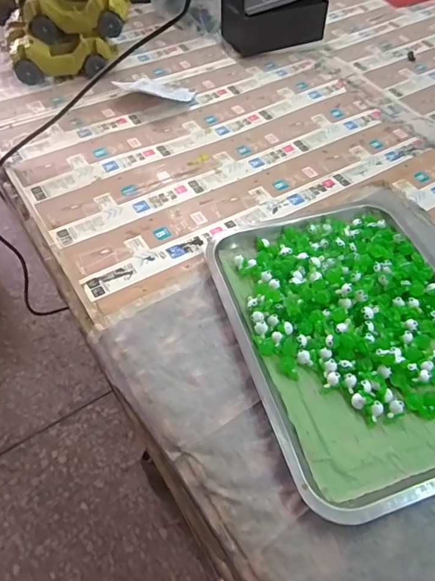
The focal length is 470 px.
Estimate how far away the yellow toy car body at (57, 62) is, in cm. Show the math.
Opposite edges: (9, 54), (118, 54)
Actual size ≈ 18.5 cm
Size in the image = 118 - 9 = 109 px
Depth = focal length · actual size / size in the image = 470 · 18.5 / 109 = 79.8 cm
